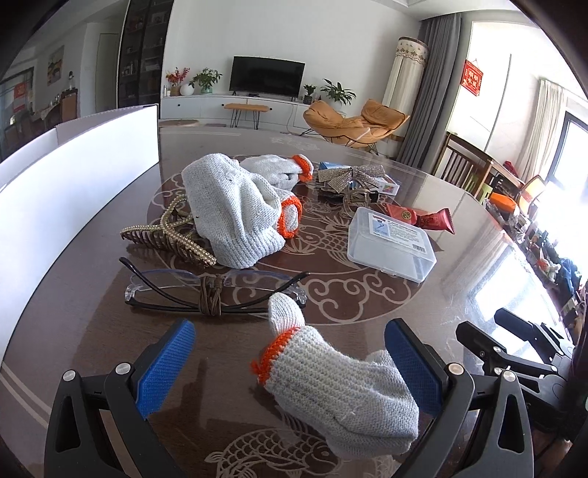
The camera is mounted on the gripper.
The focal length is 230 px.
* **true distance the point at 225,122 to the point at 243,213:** 3.104 m.
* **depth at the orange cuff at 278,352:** 0.111 m.
